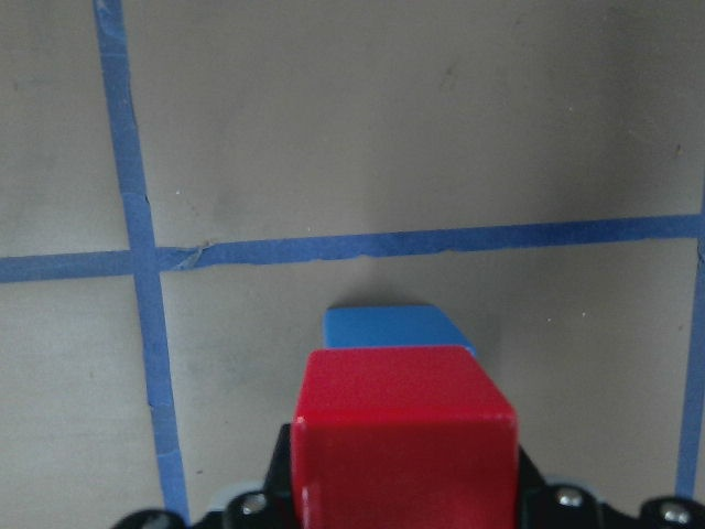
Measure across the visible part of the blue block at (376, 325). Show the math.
Real span ≈ 5.2 cm
Edges: (323, 323), (459, 330)
Span in the image = √((459 - 323)² + (330 - 323)²) = 136 px
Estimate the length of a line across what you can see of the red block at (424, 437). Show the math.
Real span ≈ 5.0 cm
Edges: (291, 437), (517, 437)
Span in the image = 517 - 291 = 226 px
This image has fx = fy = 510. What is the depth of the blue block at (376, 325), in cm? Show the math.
Depth = focal length · real span / span in the image = 510 · 5.2 / 136 = 19.5 cm
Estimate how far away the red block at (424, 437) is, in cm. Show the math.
Depth = focal length · real span / span in the image = 510 · 5.0 / 226 = 11.3 cm
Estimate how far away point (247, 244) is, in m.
0.20
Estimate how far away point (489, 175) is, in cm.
20.4
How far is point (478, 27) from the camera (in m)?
0.19
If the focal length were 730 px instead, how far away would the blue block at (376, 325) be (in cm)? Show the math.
Depth = focal length · real span / span in the image = 730 · 5.2 / 136 = 27.9 cm
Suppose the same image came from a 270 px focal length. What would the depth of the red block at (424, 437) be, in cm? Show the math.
Depth = focal length · real span / span in the image = 270 · 5.0 / 226 = 6.0 cm
